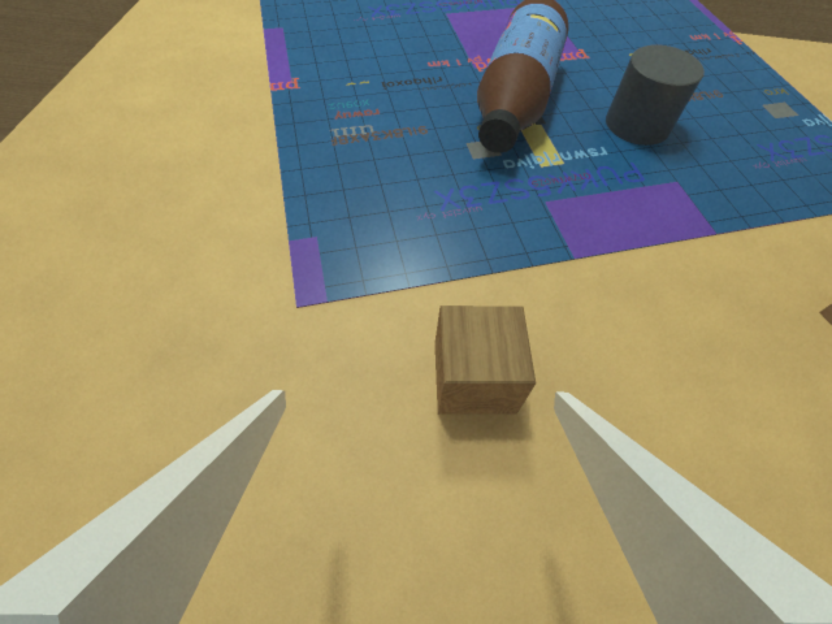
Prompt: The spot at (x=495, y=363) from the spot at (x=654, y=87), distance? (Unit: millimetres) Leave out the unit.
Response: 282

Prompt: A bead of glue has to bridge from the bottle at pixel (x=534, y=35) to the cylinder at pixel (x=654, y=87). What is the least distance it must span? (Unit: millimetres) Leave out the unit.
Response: 54

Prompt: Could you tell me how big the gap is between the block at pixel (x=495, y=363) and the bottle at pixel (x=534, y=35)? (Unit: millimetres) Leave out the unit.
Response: 163

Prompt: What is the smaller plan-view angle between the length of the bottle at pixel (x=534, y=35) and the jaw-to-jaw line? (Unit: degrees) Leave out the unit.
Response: 72

